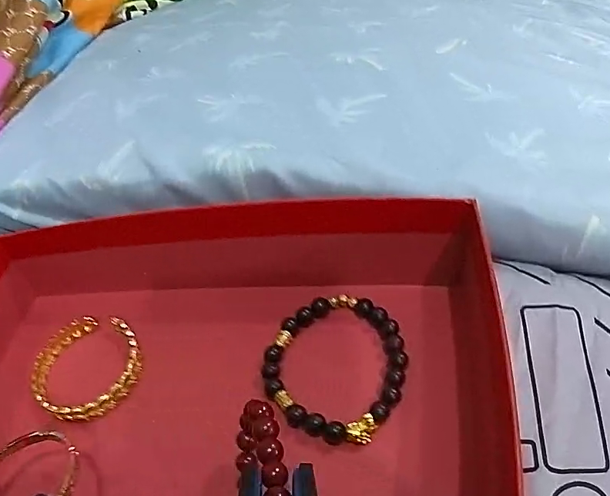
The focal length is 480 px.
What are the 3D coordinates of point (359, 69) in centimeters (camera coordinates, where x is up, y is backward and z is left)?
(13.1, -33.0, -4.0)

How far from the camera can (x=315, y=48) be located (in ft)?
1.24

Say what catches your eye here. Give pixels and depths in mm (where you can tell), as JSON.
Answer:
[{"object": "red tray", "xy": [494, 340], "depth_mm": 136}, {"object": "thin gold bangle", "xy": [21, 476]}, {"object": "gold open cuff", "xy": [88, 370], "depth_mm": 201}, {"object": "red bead bracelet", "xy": [267, 464]}]

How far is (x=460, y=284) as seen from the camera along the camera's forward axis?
19.3 centimetres

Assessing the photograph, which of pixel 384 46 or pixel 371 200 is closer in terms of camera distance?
pixel 371 200

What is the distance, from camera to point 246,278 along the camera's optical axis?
22.0 cm

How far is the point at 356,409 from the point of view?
0.17 m

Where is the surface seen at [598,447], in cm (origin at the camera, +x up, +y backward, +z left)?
(-6.6, -14.1, -11.0)

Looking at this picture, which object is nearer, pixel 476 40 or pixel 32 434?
pixel 32 434

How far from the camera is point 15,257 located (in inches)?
9.01

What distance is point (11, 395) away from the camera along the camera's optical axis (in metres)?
0.20

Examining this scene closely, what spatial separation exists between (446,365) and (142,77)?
35.3cm

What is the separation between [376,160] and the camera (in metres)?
0.24

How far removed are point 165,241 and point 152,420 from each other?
81 millimetres

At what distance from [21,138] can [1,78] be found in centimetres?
10.5

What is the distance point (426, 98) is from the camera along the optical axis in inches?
11.18

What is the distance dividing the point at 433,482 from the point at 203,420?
9.1cm

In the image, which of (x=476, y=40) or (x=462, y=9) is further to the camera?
(x=462, y=9)
